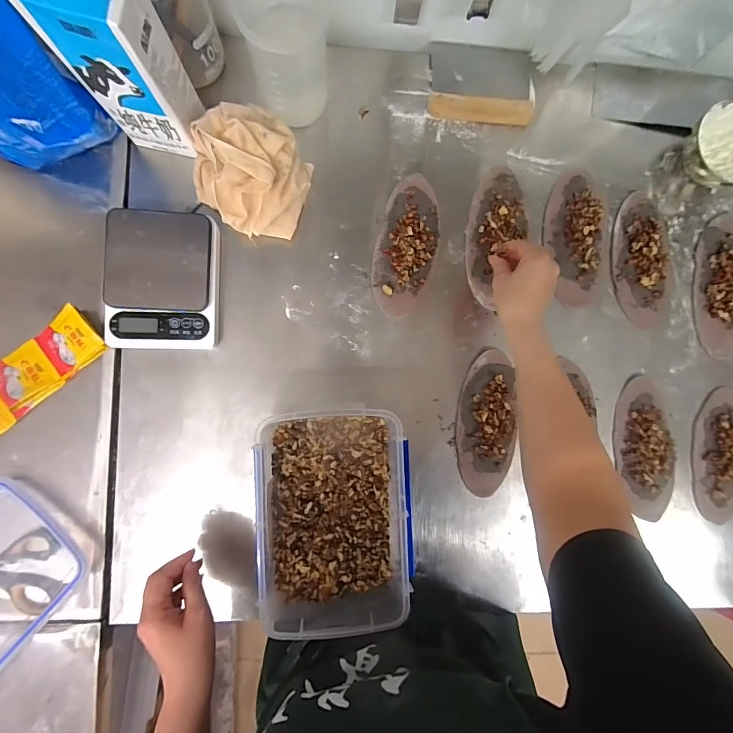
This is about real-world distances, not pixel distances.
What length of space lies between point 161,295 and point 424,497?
0.44 meters

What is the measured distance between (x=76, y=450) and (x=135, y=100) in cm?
42.4

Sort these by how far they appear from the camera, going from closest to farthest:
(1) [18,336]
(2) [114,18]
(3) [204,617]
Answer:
(2) [114,18], (3) [204,617], (1) [18,336]

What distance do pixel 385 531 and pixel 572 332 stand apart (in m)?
0.39

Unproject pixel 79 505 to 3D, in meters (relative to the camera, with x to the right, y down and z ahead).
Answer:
(-0.370, 0.179, 0.478)

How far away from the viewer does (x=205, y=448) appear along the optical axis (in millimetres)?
496

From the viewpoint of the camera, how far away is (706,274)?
545 millimetres

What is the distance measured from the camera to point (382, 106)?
0.53 metres

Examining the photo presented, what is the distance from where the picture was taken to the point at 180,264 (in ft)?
1.52

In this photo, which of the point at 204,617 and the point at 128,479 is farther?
the point at 128,479

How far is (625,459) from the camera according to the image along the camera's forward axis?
530 millimetres

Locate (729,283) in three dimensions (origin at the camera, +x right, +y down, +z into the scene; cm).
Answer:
(52.4, -12.0, 53.4)

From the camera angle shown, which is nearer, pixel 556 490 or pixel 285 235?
pixel 556 490

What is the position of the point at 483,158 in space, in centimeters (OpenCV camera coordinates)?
(16.8, -29.9, 53.2)

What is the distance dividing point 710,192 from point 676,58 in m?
0.19

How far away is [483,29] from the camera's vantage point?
1.657 ft

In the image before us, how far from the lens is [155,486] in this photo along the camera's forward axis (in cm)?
49.1

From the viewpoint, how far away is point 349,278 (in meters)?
0.52

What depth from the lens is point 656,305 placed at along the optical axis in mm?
542

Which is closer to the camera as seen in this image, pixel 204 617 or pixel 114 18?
pixel 114 18

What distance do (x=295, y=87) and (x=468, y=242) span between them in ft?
0.97

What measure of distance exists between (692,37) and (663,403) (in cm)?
48.9

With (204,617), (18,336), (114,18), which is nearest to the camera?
(114,18)
